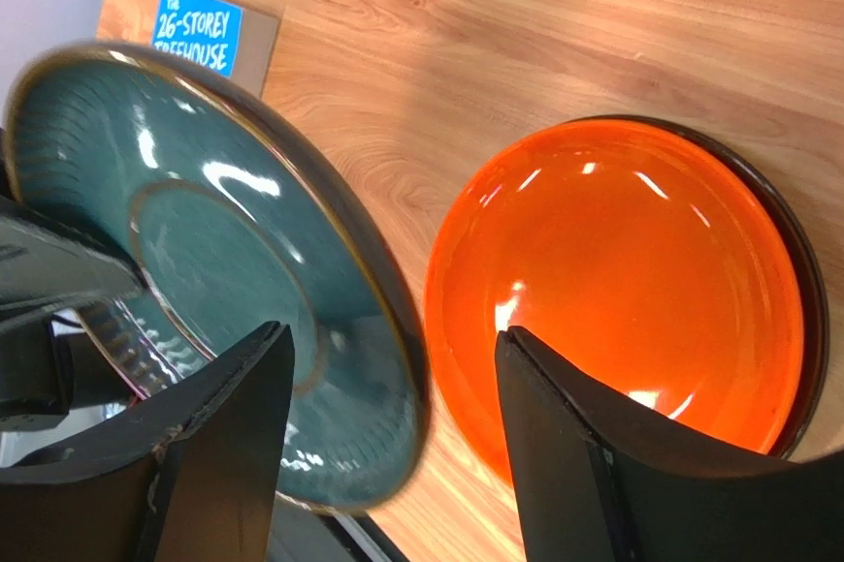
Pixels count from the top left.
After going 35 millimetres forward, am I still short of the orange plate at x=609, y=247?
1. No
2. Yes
2.

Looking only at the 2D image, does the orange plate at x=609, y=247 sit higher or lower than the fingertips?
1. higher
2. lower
1.

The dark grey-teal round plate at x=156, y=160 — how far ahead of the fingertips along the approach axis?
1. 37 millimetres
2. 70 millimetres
1.

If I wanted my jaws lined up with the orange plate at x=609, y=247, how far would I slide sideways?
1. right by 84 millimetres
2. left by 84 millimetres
1.

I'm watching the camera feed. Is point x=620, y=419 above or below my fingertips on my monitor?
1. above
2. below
2.

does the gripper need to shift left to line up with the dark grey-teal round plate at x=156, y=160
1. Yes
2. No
1.

